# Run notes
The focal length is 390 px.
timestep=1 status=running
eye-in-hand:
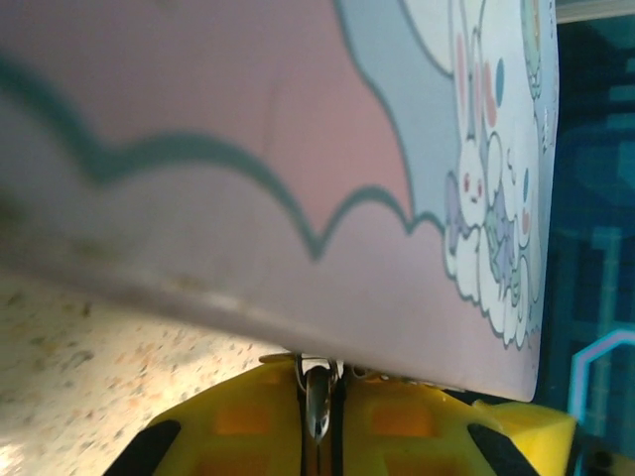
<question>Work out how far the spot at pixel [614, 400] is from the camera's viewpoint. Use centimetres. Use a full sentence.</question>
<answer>In camera coordinates, the spot at pixel [614, 400] has a depth of 53.4 centimetres.</answer>
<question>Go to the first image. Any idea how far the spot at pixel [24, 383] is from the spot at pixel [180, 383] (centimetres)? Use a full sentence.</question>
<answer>As the crow flies, the spot at pixel [24, 383] to the spot at pixel [180, 383] is 4.7 centimetres.</answer>
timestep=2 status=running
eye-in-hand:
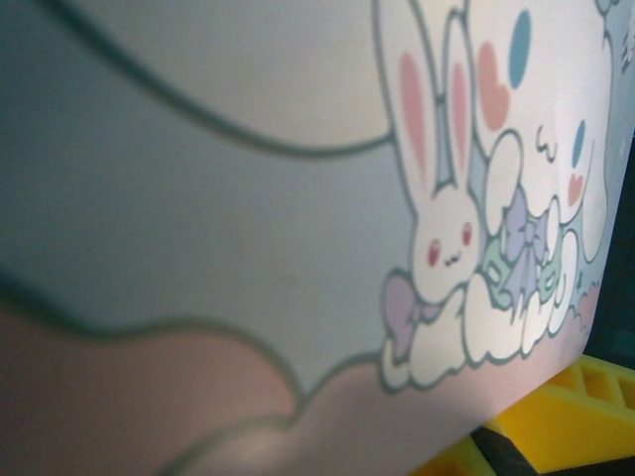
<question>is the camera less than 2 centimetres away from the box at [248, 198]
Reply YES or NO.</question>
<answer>NO</answer>
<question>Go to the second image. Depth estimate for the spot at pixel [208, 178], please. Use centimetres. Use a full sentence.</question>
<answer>Measured from the camera, the spot at pixel [208, 178] is 3.3 centimetres away.</answer>
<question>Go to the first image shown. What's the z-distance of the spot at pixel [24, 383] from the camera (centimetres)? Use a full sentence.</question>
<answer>The estimated depth of the spot at pixel [24, 383] from the camera is 8.0 centimetres.</answer>
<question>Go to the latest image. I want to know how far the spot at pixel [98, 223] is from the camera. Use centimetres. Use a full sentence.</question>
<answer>Seen from the camera, the spot at pixel [98, 223] lies at a depth of 2.9 centimetres.</answer>
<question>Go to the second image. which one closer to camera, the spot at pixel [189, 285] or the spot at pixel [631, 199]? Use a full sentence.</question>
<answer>For the spot at pixel [189, 285] versus the spot at pixel [631, 199], closer to the camera is the spot at pixel [189, 285].</answer>
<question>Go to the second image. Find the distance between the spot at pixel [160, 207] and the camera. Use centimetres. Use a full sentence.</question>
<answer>The spot at pixel [160, 207] sits 3.1 centimetres from the camera.</answer>
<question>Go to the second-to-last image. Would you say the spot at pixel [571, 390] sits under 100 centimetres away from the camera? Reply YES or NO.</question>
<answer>YES</answer>
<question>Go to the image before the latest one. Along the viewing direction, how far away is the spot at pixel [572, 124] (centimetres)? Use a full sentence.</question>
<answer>From where the picture was taken, the spot at pixel [572, 124] is about 59.4 centimetres away.</answer>
